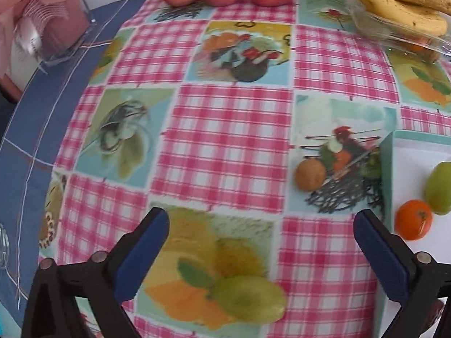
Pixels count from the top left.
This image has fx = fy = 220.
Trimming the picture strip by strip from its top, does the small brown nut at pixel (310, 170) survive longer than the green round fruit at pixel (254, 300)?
no
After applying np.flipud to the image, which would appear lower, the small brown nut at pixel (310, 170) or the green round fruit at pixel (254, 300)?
the small brown nut
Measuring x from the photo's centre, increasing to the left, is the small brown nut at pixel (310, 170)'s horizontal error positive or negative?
negative
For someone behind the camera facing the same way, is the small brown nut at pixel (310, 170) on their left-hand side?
no
